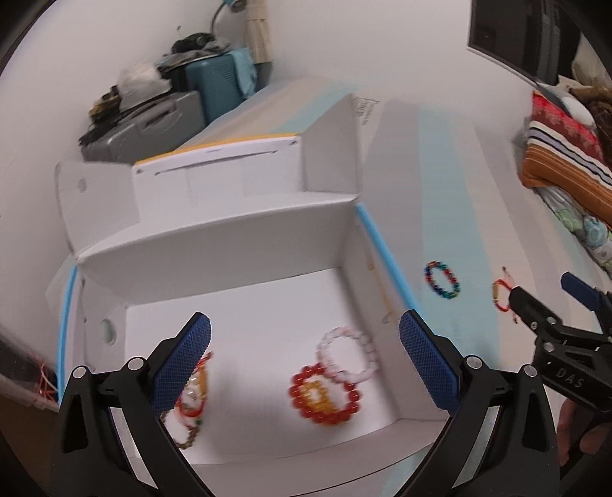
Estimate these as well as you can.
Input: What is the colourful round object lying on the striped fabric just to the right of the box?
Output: It is a beaded bracelet with beads of several colours.
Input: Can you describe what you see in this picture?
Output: A gripper with two black fingers is held over an open white box with beaded bracelets inside, on a striped cloth where more bracelets lie, with cases and bedding in the background.
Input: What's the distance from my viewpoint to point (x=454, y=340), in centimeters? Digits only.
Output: 25.6
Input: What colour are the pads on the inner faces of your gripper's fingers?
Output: The pads on the gripper's fingers are blue.
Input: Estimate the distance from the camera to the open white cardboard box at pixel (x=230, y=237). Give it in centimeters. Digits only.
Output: 23.1
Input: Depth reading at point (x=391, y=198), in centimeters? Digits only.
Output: 45.0
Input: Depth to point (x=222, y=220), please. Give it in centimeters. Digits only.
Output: 21.3
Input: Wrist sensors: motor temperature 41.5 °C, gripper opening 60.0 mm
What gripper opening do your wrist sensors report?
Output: The reported gripper opening is 60.0 mm.
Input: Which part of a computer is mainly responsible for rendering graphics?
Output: The GPU, or graphics processing unit.
